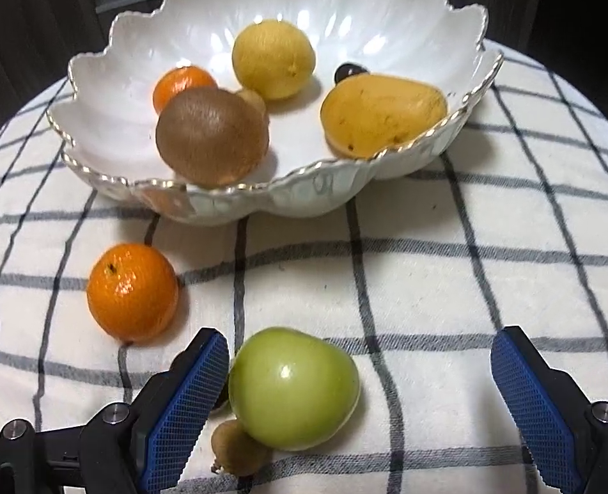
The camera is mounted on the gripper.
The camera sees pixel (466, 326) at a depth of 17.0 cm.
Pixel (175, 106) sits 19.6 cm from the camera.
Seen from the camera, pixel (410, 217) lies at a depth of 20.8 cm.
